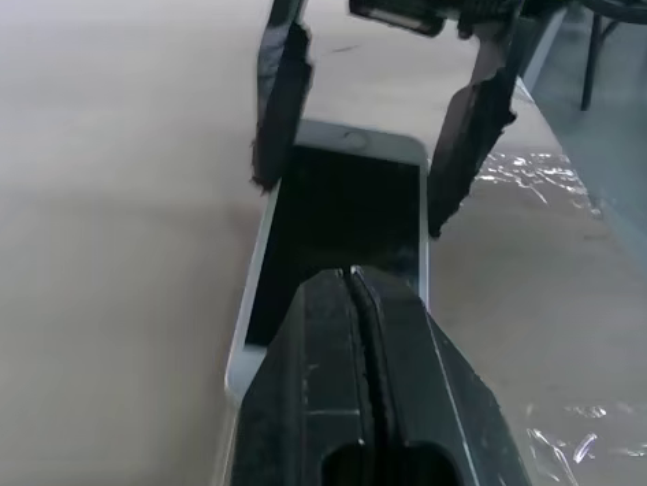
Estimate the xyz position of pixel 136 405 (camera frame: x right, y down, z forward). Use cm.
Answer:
(-5.6, 4.9, 15.6)

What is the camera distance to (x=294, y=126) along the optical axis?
18.6cm

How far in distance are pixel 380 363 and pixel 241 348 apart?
93mm

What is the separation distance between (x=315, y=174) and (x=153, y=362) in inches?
3.25

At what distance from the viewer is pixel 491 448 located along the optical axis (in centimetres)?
5.9

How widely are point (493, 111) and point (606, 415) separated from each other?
10.5 centimetres

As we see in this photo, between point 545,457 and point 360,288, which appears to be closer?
point 360,288

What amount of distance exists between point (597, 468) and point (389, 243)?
0.09 meters

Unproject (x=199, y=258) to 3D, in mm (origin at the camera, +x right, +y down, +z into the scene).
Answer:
(-47, 6, 201)

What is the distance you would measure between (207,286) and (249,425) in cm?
13.5

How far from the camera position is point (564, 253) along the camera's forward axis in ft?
0.75

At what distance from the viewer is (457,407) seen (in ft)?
0.20

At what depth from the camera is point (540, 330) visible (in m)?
0.20

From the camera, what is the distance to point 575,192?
0.857ft

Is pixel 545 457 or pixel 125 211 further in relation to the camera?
pixel 125 211

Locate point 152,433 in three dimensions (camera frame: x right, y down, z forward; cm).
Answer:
(-4.9, 5.5, 15.1)

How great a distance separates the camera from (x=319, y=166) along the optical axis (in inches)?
7.53

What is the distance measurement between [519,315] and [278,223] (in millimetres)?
95

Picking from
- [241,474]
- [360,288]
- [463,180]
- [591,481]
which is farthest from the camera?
[463,180]

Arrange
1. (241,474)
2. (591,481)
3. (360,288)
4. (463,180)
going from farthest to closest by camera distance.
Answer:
(463,180) > (591,481) > (360,288) > (241,474)

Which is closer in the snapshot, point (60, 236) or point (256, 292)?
point (256, 292)

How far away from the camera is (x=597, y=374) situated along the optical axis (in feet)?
0.61

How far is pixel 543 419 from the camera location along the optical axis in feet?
0.56
